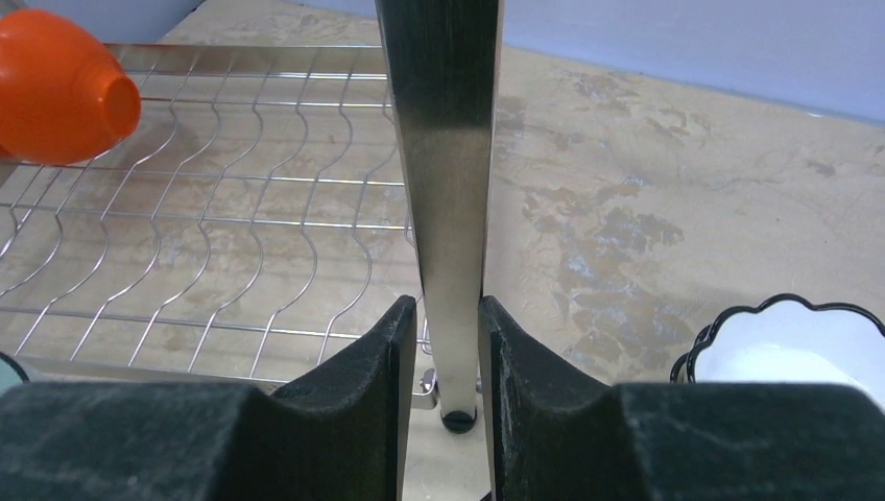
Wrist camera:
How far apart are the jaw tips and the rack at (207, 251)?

296 millimetres.

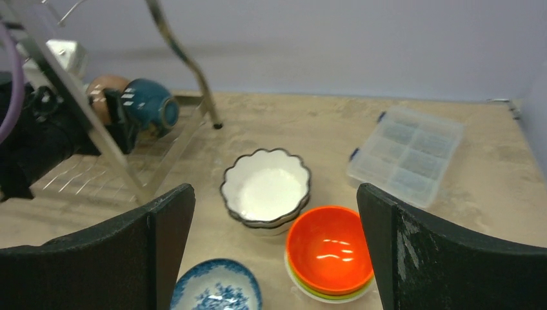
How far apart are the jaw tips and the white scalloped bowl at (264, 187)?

325 millimetres.

